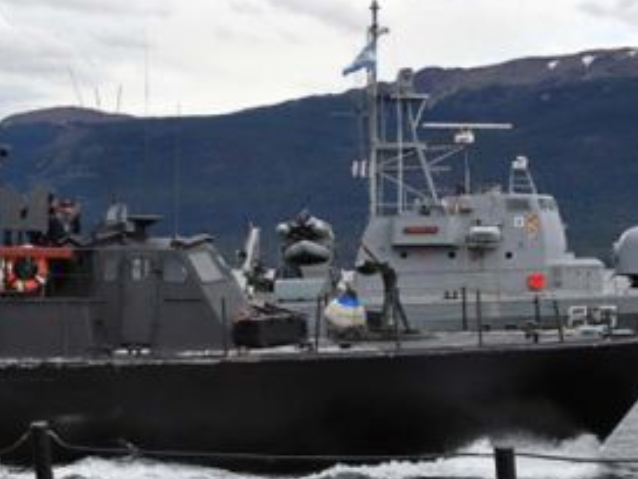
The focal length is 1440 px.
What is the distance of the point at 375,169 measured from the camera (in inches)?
1761

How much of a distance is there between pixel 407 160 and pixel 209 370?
26959 millimetres

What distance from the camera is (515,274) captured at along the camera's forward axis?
146 feet

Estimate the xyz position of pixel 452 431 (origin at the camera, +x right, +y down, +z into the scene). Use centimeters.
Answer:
(210, 310, 2372)

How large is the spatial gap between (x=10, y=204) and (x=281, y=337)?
208 inches

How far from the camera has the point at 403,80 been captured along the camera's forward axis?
44.8 metres

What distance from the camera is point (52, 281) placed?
23.9m

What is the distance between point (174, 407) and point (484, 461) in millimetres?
5263

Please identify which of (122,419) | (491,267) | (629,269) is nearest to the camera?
(122,419)

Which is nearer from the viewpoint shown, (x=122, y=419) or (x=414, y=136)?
(x=122, y=419)

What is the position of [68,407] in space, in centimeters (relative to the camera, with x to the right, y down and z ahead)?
(-385, 260, 2195)

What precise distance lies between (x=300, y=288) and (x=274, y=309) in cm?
806

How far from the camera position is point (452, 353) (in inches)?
903

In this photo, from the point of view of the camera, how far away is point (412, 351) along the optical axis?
23006mm

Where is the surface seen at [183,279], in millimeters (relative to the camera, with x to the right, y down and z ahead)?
(-2221, 651, 23650)

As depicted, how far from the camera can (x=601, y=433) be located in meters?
25.3

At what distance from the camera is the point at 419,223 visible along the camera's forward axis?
144 ft

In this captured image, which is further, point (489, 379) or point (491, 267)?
point (491, 267)

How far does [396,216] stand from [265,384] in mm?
23138

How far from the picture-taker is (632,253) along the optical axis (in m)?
53.0

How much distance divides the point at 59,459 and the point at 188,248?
4.12 m

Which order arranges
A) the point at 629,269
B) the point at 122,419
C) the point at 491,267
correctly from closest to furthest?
the point at 122,419 → the point at 491,267 → the point at 629,269
